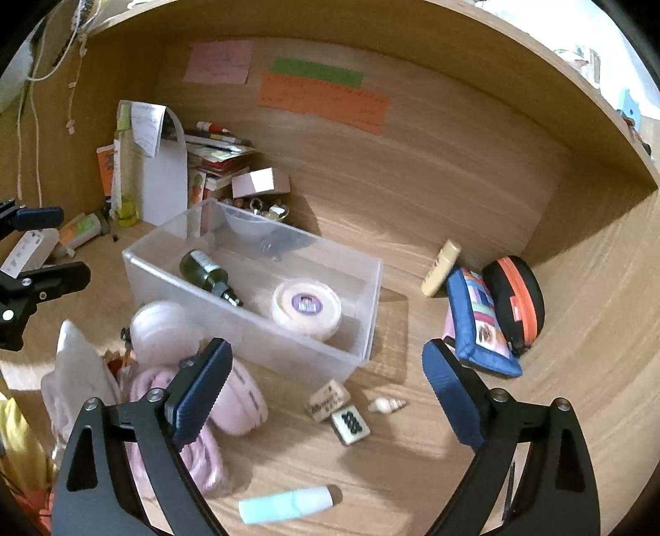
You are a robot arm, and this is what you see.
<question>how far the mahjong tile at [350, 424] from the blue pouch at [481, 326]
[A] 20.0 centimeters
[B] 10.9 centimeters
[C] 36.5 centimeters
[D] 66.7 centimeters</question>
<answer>A</answer>
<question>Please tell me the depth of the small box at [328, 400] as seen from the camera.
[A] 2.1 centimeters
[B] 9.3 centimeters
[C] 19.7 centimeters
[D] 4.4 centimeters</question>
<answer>C</answer>
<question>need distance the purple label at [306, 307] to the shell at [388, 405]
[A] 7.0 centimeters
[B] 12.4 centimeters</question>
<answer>B</answer>
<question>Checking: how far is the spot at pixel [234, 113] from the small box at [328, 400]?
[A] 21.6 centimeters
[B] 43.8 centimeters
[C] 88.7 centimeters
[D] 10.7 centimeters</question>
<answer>B</answer>
